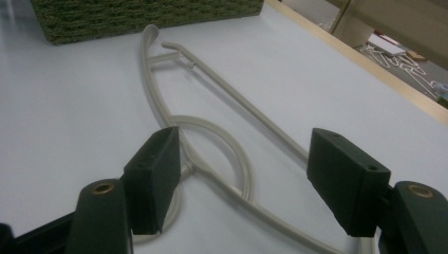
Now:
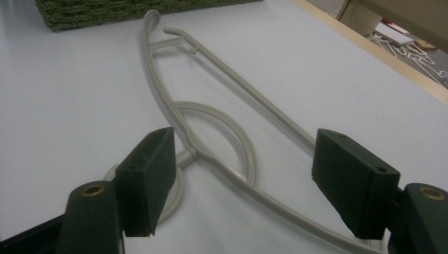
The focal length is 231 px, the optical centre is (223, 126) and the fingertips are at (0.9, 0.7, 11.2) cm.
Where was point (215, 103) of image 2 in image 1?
[211, 117]
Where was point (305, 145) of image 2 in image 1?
[299, 158]
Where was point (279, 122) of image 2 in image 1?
[273, 135]
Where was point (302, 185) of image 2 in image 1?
[296, 198]
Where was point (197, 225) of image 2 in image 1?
[193, 239]
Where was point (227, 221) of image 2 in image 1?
[223, 235]
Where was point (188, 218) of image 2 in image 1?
[185, 232]
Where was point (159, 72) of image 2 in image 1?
[156, 86]
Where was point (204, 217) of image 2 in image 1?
[201, 230]
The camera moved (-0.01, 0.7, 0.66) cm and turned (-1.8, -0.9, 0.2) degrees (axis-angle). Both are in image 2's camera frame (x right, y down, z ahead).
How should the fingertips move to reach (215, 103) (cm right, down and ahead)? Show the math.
Match in image 1: (211, 117)
Lens distortion: small
Corrected for the turn = (211, 117) rotated by (1.8, 0.9, -0.2) degrees = (215, 110)
Parallax in y = 110 - 103 = 7 px, too small to triangulate
Depth ≈ 26.3 cm
Right of the camera = (x - centre x) · depth / focal length = (215 - 223) · 26.3 / 231 = -0.9 cm
Down from the camera = (y - centre y) · depth / focal length = (103 - 126) · 26.3 / 231 = -2.6 cm
Offset = (right, down, depth) - fingertips = (-0.9, -2.6, 26.3) - (0.9, 0.7, 11.2) = (-1.8, -3.3, 15.1) cm
Between the fingers? no
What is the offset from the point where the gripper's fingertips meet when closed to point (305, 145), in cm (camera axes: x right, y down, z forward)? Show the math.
Match in image 1: (299, 158)
Lens distortion: small
Corrected for the turn = (299, 158) rotated by (1.8, 0.9, -0.2) degrees = (303, 151)
Parallax in y = 151 - 145 = 6 px, too small to triangulate
Depth ≈ 24.3 cm
Right of the camera = (x - centre x) · depth / focal length = (305 - 223) · 24.3 / 231 = 8.6 cm
Down from the camera = (y - centre y) · depth / focal length = (145 - 126) · 24.3 / 231 = 2.0 cm
Offset = (right, down, depth) - fingertips = (8.6, 2.0, 24.3) - (0.9, 0.7, 11.2) = (7.7, 1.3, 13.1) cm
Between the fingers? no
